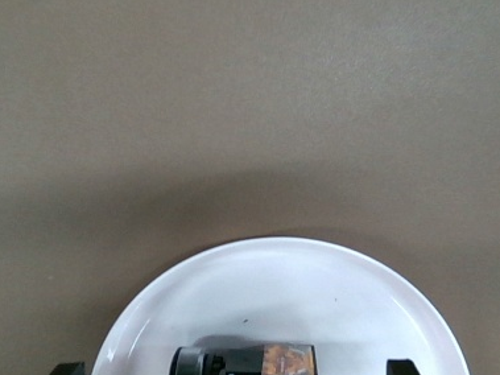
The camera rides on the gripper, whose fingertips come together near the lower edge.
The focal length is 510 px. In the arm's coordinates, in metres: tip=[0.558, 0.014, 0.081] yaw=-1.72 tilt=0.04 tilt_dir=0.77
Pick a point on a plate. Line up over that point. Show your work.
Plate: at (244, 293)
Spot straight below the gripper: (250, 290)
Offset right in the image: about -0.003 m
Offset up in the image: about -0.001 m
Image right, in the arm's axes = (cos(yaw), sin(yaw)) = (cos(-1.72), sin(-1.72)) = (-0.149, -0.989)
Image up, in the arm's axes = (-sin(yaw), cos(yaw)) = (0.989, -0.149)
Move = offset right * image right + offset up * image up = -0.003 * (-0.149, -0.989) + (-0.001) * (0.989, -0.149) = (-0.001, 0.003) m
Target = tip + move = (0.558, 0.014) + (-0.001, 0.003) = (0.557, 0.017) m
Distance to move = sqrt((-0.001)^2 + 0.003^2) = 0.003 m
Lined up before the move (within 0.02 m)? 0.003 < 0.02, so yes
